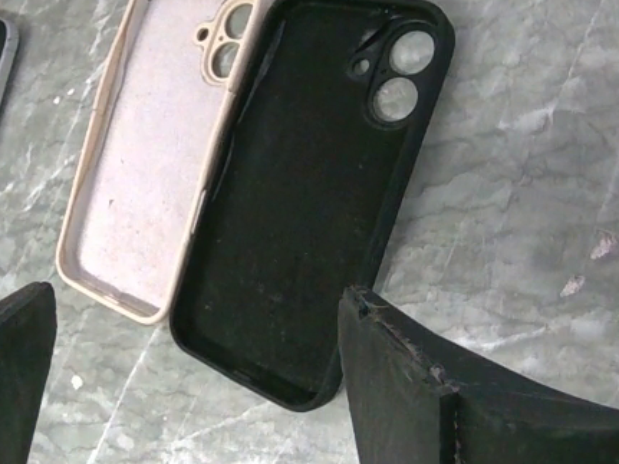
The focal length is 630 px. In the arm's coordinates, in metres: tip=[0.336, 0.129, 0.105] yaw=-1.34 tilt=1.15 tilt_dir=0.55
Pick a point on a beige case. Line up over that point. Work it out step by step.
Beige case: pixel (154, 137)
Spot straight below the gripper: (355, 309)
Gap right in the picture ≈ -0.089 m
Gap up in the picture ≈ 0.080 m
Picture right, in the arm's axes = (cos(yaw), sin(yaw)) = (cos(-1.34), sin(-1.34)) = (0.229, -0.973)
Picture up, in the arm's axes = (-sin(yaw), cos(yaw)) = (0.973, 0.229)
Move = gap right × picture right + gap up × picture up = -0.089 × (0.229, -0.973) + 0.080 × (0.973, 0.229) = (0.057, 0.105) m
Target = tip + move = (0.336, 0.129) + (0.057, 0.105) = (0.393, 0.234) m
Distance to move = √(0.057² + 0.105²) = 0.119 m
Lined up before the move (within 0.02 m)? 0.119 ≥ 0.02, so no
